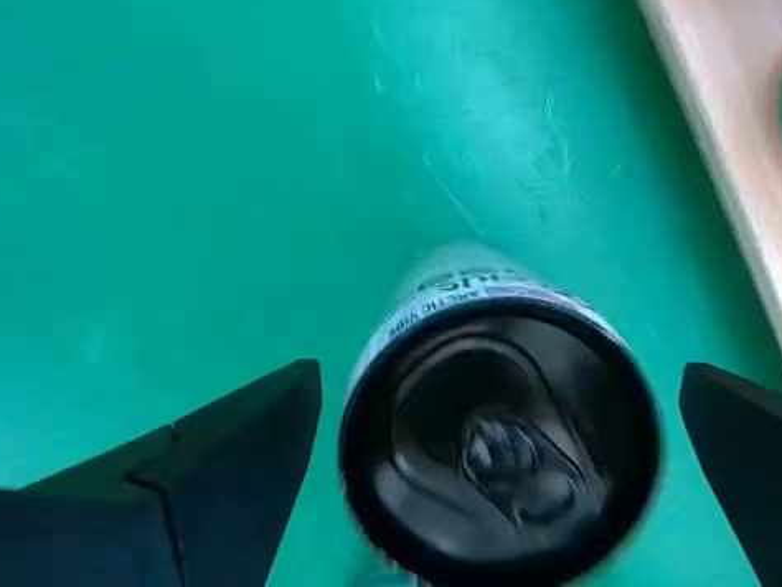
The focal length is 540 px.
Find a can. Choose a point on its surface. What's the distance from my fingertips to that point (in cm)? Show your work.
Where the fingertips would meet: at (506, 384), depth ≈ 10.9 cm
Can: at (502, 446), depth ≈ 9.2 cm
Forward = object depth − fingertip depth = 9.2 − 10.9 = -1.7 cm
Right of the fingertips ≈ -0.2 cm
Down from the fingertips ≈ 0.8 cm
Total distance = √(forward² + right² + down²) = √((-1.7)² + (-0.2)² + 0.8²) = 1.9 cm
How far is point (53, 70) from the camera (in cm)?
22.5
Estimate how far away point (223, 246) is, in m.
0.24
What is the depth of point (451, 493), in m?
0.09
